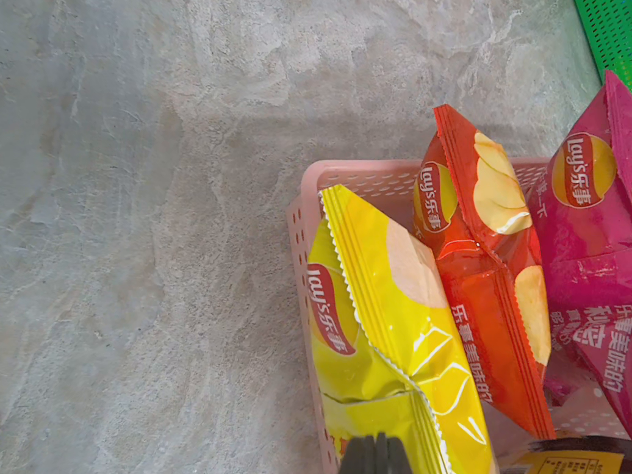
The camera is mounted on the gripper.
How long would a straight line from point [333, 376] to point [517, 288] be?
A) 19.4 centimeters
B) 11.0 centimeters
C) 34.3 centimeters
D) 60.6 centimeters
B)
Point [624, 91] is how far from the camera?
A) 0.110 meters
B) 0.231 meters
B)
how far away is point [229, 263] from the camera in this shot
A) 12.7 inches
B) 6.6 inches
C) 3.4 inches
A)
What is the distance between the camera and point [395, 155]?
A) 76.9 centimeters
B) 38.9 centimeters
B)
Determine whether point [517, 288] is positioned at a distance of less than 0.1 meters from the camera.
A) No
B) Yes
A)
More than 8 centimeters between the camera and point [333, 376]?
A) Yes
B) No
A)
